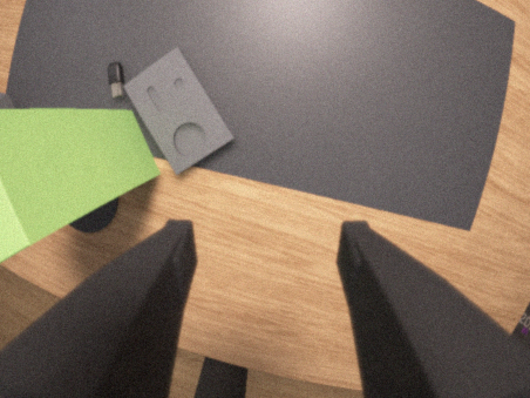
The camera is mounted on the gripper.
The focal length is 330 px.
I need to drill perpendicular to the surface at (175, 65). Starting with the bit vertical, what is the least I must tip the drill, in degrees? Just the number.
0
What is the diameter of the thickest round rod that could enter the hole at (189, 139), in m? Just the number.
0.036
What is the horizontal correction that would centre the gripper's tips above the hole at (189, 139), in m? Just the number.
0.086
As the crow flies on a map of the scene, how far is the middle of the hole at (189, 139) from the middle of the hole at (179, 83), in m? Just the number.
0.060
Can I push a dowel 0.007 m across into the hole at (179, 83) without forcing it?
Yes.
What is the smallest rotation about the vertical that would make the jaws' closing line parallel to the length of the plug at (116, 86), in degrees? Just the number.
82
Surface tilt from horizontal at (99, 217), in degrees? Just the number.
0
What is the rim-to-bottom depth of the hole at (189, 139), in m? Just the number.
0.007
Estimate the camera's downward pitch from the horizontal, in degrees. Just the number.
76
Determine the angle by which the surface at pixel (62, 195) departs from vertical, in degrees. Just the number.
0
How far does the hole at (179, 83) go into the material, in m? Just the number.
0.003
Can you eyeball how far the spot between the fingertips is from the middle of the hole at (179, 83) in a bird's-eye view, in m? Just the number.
0.124
